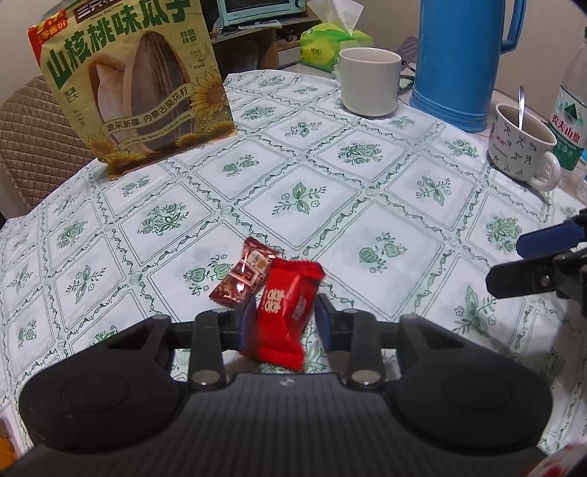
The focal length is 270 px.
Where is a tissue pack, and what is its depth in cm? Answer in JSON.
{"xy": [330, 44], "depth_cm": 43.0}
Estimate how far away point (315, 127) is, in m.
0.325
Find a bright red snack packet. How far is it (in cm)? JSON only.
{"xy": [283, 312], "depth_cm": 13.9}
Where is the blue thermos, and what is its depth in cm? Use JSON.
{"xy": [462, 62], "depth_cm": 24.5}
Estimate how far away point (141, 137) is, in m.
0.285
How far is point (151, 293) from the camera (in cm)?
19.3
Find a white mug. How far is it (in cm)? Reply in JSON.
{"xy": [369, 83], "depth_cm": 29.2}
